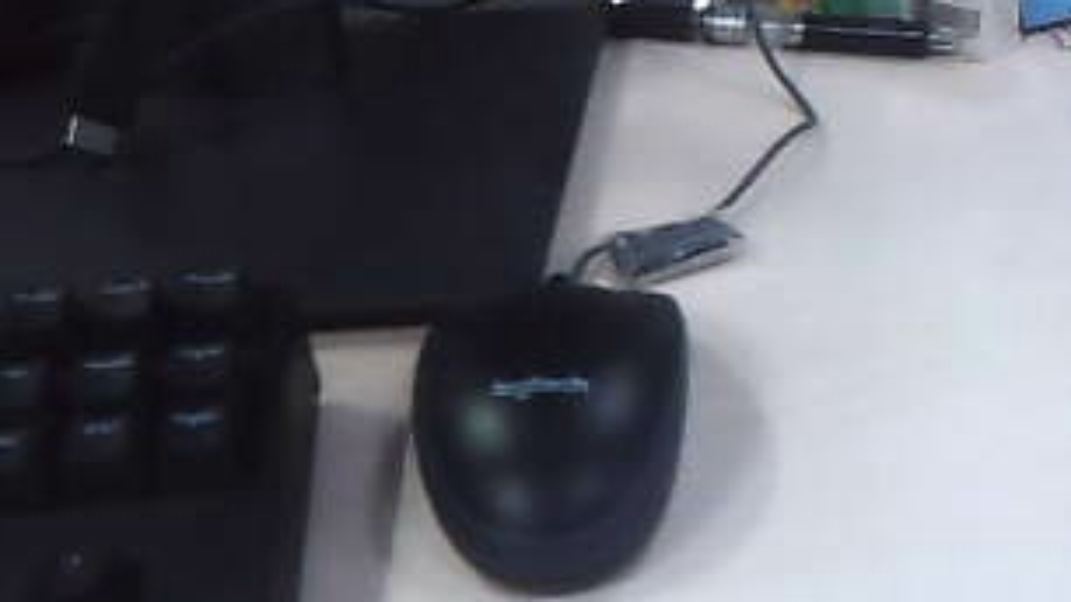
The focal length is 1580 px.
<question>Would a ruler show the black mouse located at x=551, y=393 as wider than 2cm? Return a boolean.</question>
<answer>true</answer>
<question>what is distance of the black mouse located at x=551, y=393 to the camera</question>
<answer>0.327m</answer>
